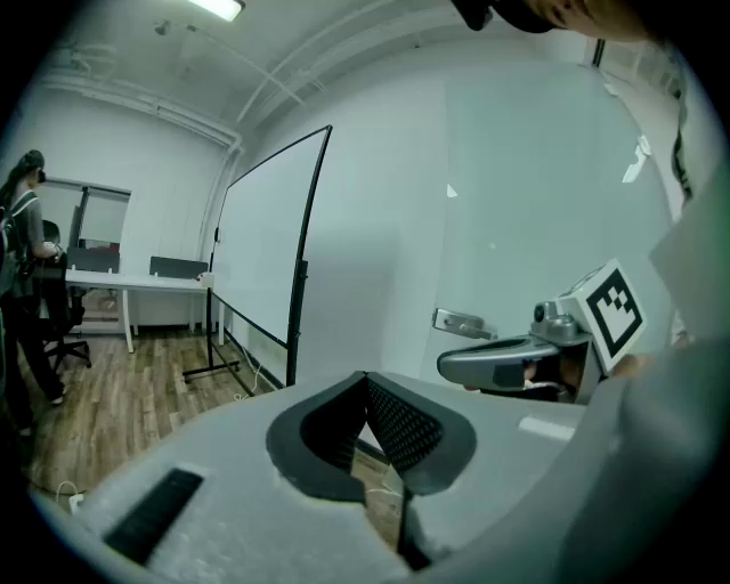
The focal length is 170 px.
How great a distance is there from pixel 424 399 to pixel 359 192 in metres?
1.15

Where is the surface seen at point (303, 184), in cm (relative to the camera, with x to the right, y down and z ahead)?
(-24.3, -41.5, 59.0)

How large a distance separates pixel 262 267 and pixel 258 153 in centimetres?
282.6

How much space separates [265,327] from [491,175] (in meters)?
1.22

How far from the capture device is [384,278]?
2.942 feet

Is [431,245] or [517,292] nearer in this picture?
[517,292]

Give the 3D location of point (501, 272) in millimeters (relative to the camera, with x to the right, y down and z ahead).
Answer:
(541, -73, 585)

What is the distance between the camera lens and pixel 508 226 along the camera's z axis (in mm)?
570

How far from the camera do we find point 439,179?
29.93 inches

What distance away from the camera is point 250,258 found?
764 millimetres

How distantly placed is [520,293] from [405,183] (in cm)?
78.5

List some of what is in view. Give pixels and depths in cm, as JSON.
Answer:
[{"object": "whiteboard", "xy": [268, 244], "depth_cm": 68.1}]

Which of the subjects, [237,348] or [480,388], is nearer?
[480,388]

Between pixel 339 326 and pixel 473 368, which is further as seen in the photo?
pixel 339 326

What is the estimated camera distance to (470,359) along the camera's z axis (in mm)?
122

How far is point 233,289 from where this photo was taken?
0.87m

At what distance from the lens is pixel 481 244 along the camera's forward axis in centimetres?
62.6

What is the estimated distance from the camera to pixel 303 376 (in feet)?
3.86
